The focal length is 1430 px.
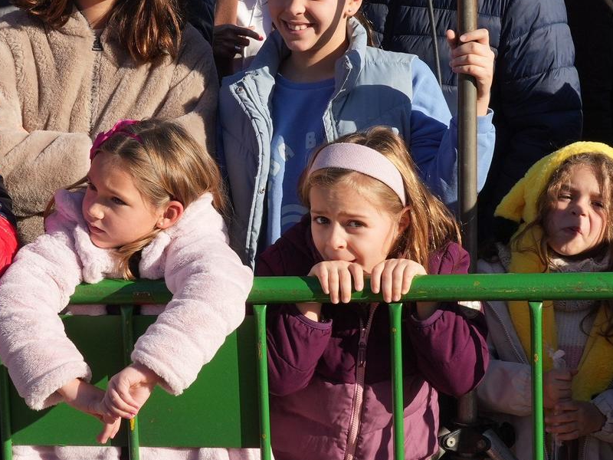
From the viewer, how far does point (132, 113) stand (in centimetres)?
356

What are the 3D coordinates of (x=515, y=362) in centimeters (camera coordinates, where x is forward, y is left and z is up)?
(344, -49, -31)

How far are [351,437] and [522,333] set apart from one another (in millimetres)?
596

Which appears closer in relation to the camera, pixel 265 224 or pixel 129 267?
pixel 129 267

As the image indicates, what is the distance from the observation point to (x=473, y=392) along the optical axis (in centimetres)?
327

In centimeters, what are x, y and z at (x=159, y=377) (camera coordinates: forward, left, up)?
(280, 29, -29)

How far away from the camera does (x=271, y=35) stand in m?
3.75

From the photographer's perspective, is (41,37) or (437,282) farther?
(41,37)

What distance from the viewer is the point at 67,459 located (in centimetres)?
300

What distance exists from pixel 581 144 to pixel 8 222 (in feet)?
4.59

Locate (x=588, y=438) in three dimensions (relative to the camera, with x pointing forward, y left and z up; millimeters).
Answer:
(3469, -669, -494)

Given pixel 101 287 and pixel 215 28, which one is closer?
pixel 101 287

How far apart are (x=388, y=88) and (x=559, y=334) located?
2.37 feet

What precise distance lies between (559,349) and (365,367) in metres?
0.64

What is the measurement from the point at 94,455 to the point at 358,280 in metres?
0.68

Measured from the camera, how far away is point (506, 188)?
394 cm

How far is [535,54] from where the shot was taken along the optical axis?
3886 mm

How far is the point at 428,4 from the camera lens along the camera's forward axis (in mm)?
3799

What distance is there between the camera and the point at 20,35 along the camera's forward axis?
11.7 ft

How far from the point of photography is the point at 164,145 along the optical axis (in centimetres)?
301

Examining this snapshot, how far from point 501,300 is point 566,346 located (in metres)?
0.74
